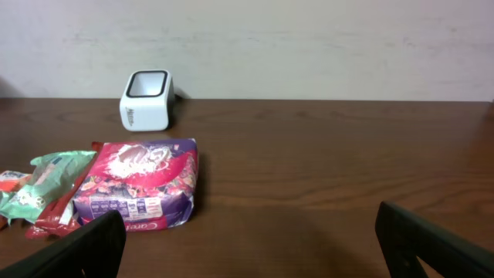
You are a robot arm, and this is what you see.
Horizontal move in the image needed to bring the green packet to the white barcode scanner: right.
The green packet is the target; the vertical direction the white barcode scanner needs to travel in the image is down.
